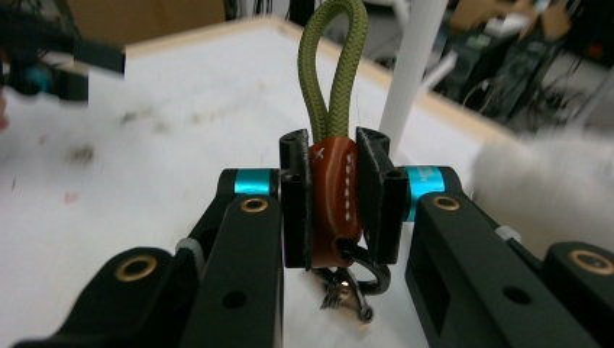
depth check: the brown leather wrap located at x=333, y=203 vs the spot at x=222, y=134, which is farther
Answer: spot at x=222, y=134
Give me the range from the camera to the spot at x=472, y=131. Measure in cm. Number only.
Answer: 35.8
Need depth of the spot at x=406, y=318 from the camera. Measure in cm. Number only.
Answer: 20.4
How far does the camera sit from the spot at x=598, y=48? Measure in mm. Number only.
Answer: 2034
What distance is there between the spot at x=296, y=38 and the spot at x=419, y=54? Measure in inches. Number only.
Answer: 14.2
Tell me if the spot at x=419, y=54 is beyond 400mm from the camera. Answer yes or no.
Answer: No
